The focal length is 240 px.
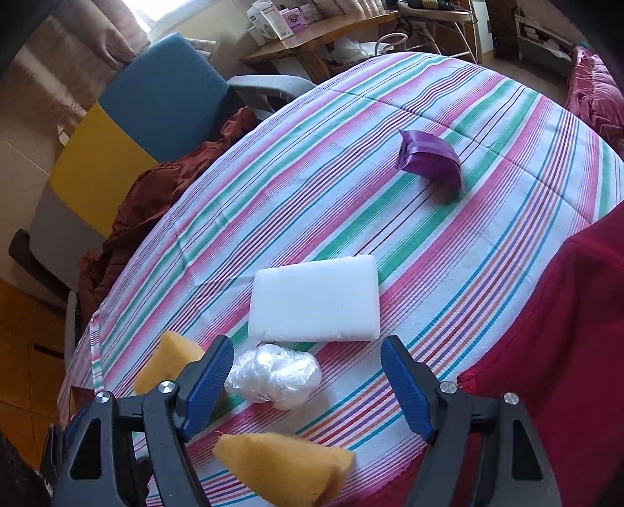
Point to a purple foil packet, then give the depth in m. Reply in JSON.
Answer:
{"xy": [428, 159], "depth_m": 0.165}

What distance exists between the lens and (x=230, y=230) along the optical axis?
259 mm

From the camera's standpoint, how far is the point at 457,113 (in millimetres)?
207

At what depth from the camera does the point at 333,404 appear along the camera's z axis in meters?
0.137

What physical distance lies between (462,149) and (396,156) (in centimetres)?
7.0

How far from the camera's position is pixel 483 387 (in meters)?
0.086

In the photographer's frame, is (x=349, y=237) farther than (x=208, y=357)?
Yes

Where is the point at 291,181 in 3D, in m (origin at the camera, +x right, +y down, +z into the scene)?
(-0.022, -0.079, 0.255)

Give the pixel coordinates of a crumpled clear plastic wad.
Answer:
[274,375]

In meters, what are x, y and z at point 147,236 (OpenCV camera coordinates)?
(-0.298, -0.036, 0.365)

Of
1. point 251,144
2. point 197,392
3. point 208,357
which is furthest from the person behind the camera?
point 251,144

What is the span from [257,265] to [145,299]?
20.6 cm

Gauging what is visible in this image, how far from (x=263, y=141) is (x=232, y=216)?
133mm

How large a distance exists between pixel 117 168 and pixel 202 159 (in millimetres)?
518

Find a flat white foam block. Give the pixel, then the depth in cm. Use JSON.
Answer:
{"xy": [314, 299], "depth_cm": 15.9}

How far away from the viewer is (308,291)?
16.3cm

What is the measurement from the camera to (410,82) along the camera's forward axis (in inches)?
10.50

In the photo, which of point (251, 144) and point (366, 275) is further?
point (251, 144)

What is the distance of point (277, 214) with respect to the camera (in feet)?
0.784

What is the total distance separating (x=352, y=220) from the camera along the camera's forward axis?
19.9 cm
